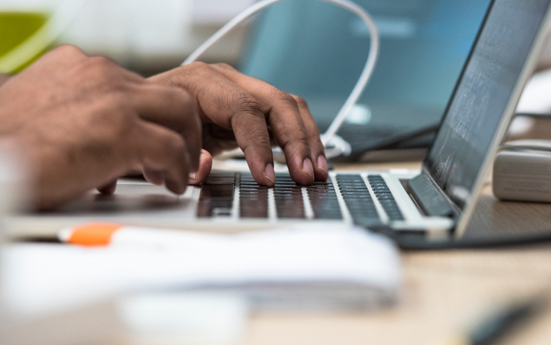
how far is it the orange and white pen at (132, 235) to the laptop keyboard at (295, 198)
Tell me briefly. Roughly 12.7 centimeters.
Give me the difference in range between the laptop keyboard at (295, 198) and the orange and white pen at (132, 235), the first being farther. Tell me briefly. by 10.0 centimeters
how about the point at (284, 280), is it farther than 20 centimeters from the camera Yes.
please estimate depth for the point at (87, 107)
Answer in a sentence. It's 39.5 centimeters away.
Kindly provide the distance between the point at (284, 280) and the point at (272, 283). Answer in a sentence. It comes to 0.5 centimeters.
Estimate depth: the point at (272, 283). Tell me briefly. 31.3 centimeters, roughly.
